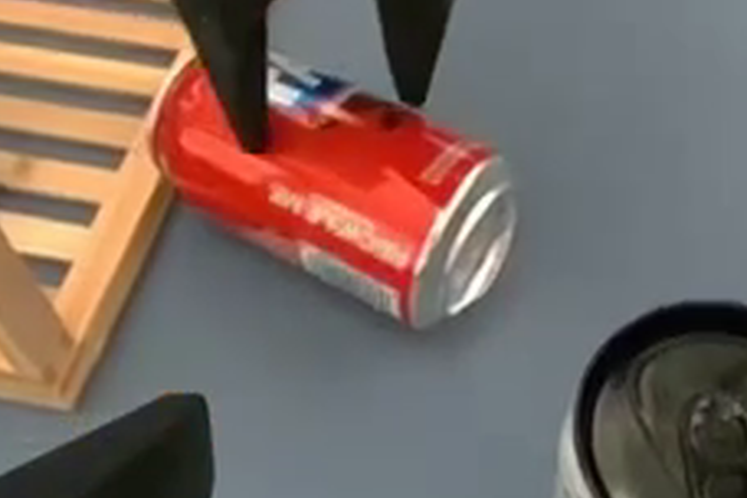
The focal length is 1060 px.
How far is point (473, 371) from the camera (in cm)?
37.7
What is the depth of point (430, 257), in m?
0.34
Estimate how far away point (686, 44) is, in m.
0.47
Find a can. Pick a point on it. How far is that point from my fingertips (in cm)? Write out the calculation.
Where the fingertips would meet: at (587, 437), depth ≈ 11.0 cm
Can: at (332, 198), depth ≈ 34.7 cm
Forward = object depth - fingertip depth = 34.7 - 11.0 = 23.7 cm
Right of the fingertips ≈ -6.1 cm
Down from the fingertips ≈ -3.7 cm
Straight-line distance = sqrt(forward^2 + right^2 + down^2) = sqrt(23.7^2 + (-6.1)^2 + (-3.7)^2) = 24.8 cm
